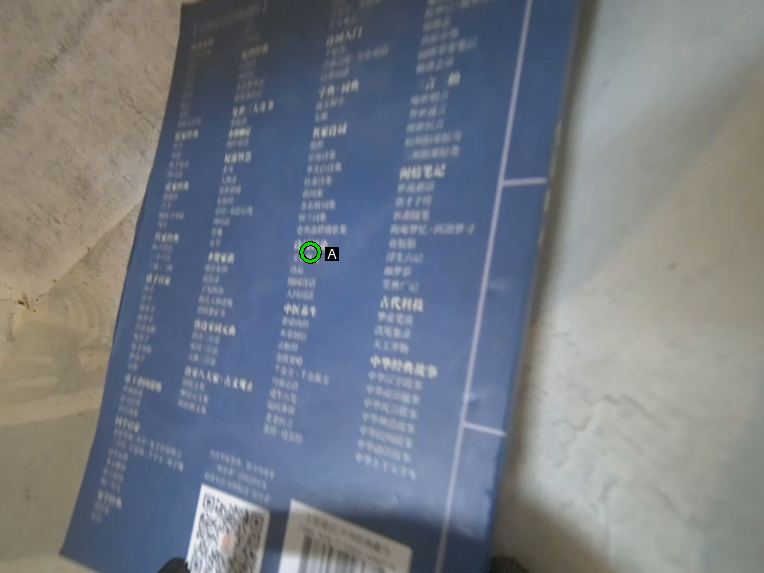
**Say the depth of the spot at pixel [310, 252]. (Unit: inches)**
4.5 in

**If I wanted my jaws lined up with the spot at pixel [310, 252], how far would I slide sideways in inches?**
0.4 in left

